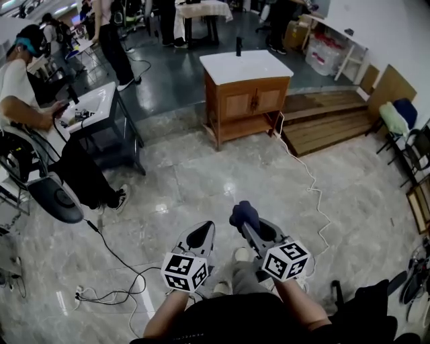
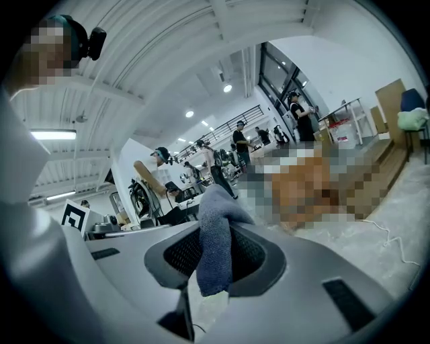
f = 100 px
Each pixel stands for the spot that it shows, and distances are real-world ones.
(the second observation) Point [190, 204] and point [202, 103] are 7.27 m apart.
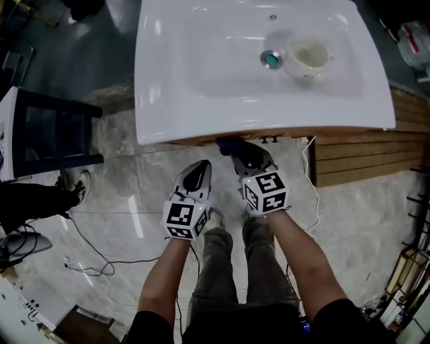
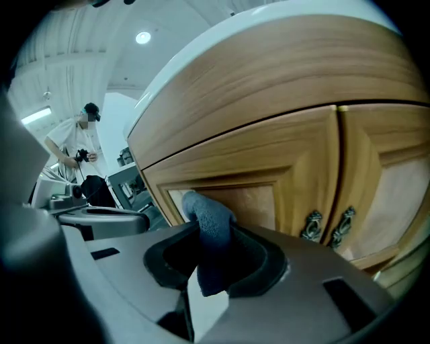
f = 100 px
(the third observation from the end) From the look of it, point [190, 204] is 1.19 m from the camera.
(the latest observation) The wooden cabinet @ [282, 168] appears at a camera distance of 0.07 m.
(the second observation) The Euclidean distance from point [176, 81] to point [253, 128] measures 5.87 m.
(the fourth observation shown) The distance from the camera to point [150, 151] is 0.14 m.
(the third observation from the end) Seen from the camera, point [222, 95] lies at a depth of 5.92 m.
